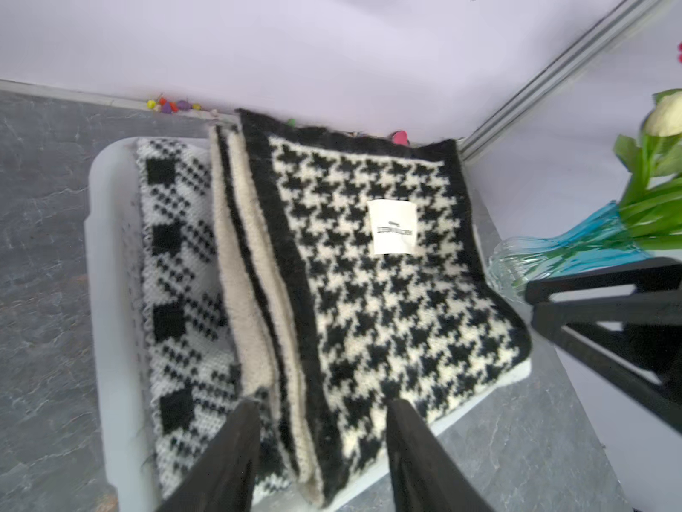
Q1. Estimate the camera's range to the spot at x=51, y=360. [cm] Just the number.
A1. 20.7

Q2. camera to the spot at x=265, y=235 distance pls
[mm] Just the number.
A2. 158

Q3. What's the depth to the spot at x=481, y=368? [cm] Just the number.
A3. 21.2

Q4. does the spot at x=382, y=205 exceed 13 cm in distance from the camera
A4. yes

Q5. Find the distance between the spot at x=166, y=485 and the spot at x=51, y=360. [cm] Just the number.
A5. 16.4

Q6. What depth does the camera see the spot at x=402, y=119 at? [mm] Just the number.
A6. 553

